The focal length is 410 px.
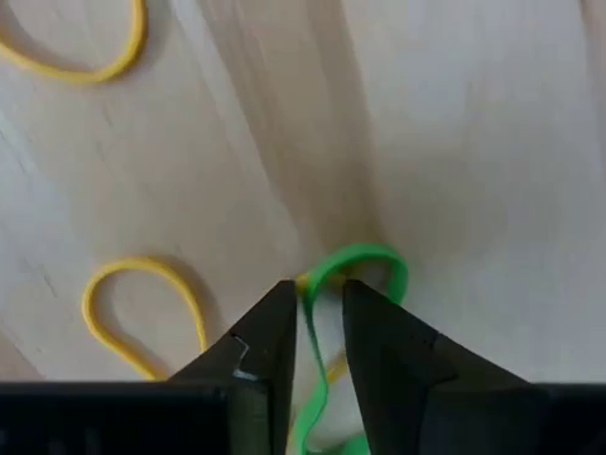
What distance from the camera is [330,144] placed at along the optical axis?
0.330 feet

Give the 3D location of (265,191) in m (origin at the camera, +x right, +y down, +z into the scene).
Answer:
(-0.009, -0.009, 0.102)

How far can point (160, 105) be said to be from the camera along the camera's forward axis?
93 millimetres

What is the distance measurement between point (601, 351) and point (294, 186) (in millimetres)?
111

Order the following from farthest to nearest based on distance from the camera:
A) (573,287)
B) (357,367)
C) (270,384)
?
(573,287) → (357,367) → (270,384)

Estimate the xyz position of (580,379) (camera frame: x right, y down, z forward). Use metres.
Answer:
(0.089, 0.049, 0.132)

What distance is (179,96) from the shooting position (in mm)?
93

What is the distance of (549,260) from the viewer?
11.7cm

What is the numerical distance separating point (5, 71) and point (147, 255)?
0.052 meters

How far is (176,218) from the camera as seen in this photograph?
4.02 inches

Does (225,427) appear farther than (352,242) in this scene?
No

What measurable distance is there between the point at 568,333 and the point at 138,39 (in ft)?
0.470

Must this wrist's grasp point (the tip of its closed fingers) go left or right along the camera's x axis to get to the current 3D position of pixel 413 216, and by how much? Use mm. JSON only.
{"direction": "right", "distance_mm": 23}

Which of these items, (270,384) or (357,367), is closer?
(270,384)

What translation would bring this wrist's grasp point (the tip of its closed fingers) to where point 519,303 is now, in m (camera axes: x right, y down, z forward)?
(0.057, 0.002, 0.011)

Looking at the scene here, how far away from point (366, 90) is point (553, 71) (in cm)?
4.6

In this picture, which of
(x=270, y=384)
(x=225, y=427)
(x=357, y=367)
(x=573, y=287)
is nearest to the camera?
(x=225, y=427)

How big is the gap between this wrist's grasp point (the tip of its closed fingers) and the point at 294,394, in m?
0.034

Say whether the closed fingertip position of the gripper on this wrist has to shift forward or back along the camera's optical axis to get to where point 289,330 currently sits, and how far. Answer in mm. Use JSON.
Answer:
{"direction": "back", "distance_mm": 29}

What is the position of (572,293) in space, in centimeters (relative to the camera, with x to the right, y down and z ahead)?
(7.9, 2.0, 12.2)

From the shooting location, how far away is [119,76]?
0.090 meters

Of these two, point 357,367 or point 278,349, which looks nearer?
point 278,349

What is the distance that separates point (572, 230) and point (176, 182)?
108 mm

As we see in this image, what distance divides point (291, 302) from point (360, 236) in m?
0.029

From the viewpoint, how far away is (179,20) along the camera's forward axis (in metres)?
0.088

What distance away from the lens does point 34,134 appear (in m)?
0.092

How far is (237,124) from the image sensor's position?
0.097 m
